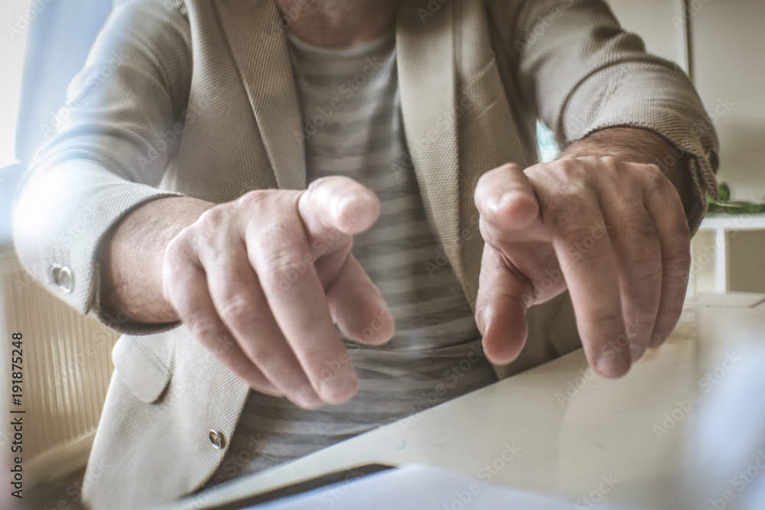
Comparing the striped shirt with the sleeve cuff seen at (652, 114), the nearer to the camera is the sleeve cuff.
